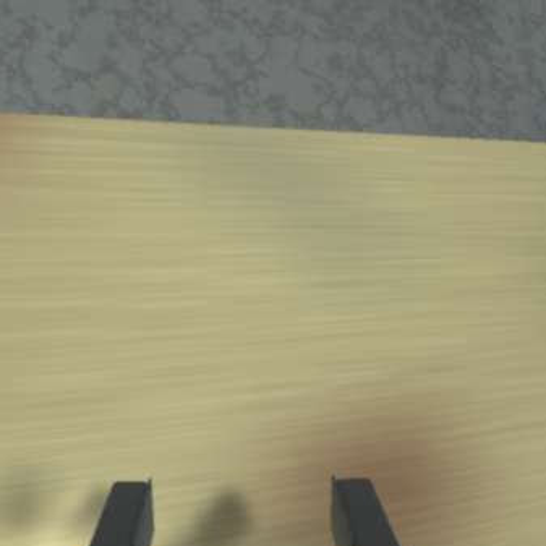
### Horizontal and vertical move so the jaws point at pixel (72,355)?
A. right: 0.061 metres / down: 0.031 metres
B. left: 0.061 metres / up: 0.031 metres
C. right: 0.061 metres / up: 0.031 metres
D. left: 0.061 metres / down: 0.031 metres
B

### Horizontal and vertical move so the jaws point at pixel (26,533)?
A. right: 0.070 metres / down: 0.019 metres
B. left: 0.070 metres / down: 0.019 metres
B

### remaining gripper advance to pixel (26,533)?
0.011 metres

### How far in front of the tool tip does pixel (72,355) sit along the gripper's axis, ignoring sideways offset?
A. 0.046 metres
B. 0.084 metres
A

